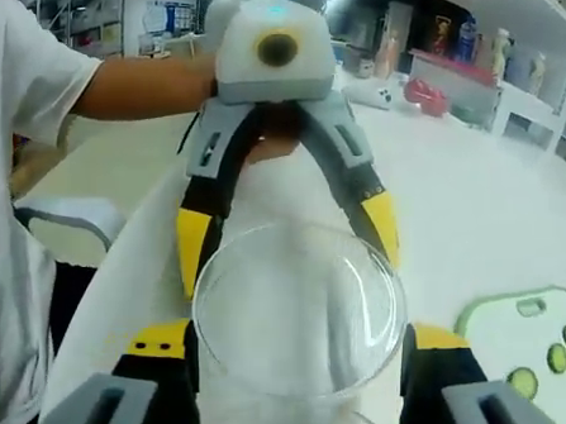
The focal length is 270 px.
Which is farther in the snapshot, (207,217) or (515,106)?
(515,106)

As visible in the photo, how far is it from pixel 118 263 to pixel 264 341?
0.446ft

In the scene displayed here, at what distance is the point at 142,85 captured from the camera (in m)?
0.254

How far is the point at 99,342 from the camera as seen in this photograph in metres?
0.132

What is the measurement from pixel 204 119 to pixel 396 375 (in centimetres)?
20.6

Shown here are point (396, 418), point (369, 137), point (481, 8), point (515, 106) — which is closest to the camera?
point (396, 418)

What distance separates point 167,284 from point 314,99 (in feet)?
0.550

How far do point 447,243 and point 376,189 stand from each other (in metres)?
0.138

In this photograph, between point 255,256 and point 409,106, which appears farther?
point 409,106

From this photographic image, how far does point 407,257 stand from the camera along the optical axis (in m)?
0.212

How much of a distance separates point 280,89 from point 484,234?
26.1 centimetres

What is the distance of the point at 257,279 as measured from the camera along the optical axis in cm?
15.6

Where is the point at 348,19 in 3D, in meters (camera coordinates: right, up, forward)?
(1.383, 4.250, 4.666)

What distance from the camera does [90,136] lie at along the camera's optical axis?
2.330 m

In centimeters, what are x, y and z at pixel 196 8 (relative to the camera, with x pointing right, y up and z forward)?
(-226.2, 495.7, 493.9)

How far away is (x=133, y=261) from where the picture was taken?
7.48 inches

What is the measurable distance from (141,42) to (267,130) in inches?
256.97

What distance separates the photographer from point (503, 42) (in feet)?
1.561

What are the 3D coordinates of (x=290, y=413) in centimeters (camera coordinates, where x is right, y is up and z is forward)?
(0.2, -11.1, 11.6)

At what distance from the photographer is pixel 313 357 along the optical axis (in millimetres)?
134

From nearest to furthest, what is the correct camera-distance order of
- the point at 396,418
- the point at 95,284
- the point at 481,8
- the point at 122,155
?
the point at 396,418, the point at 95,284, the point at 481,8, the point at 122,155

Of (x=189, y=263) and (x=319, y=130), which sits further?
(x=319, y=130)

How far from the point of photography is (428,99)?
21.65 inches
